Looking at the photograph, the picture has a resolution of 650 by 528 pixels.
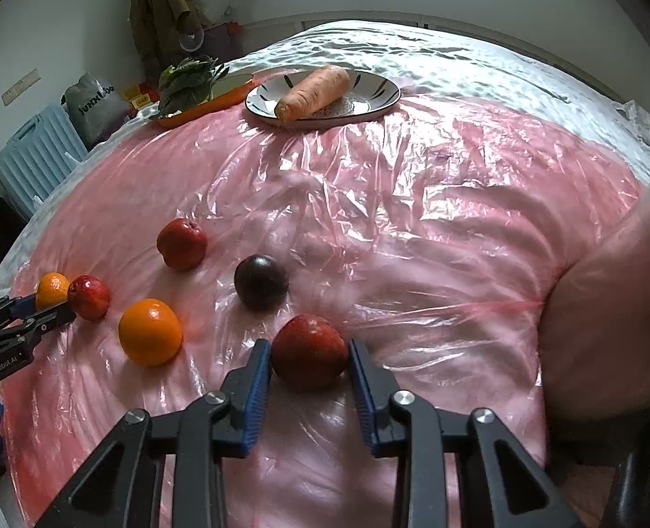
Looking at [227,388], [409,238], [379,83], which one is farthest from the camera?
[379,83]

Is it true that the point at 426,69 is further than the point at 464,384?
Yes

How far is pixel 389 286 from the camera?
0.135 metres

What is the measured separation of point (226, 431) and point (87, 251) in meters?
0.229

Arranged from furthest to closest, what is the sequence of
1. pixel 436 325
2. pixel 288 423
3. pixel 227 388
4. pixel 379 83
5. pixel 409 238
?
pixel 379 83
pixel 409 238
pixel 436 325
pixel 288 423
pixel 227 388

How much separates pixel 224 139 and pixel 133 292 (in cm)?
17.2

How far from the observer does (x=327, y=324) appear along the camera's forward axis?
0.110 m

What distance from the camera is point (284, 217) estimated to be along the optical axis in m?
0.169

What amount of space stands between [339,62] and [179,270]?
17.27 inches

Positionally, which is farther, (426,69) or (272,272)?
(426,69)

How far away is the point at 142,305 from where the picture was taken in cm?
12.3

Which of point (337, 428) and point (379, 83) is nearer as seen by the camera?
point (337, 428)

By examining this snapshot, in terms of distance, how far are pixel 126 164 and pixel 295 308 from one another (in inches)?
11.16

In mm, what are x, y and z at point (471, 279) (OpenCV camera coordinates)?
(81, 8, 135)

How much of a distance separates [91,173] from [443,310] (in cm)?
43.5

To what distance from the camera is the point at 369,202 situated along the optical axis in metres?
0.168

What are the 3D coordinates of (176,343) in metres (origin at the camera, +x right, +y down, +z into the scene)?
(-0.079, 0.042, 0.126)

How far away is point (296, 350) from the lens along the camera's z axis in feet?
0.336

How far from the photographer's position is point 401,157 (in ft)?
0.631

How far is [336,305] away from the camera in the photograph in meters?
0.132

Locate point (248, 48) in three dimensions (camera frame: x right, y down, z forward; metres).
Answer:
(-0.547, -1.654, 1.541)

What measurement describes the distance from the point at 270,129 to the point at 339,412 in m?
0.255

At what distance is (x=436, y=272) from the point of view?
137 millimetres
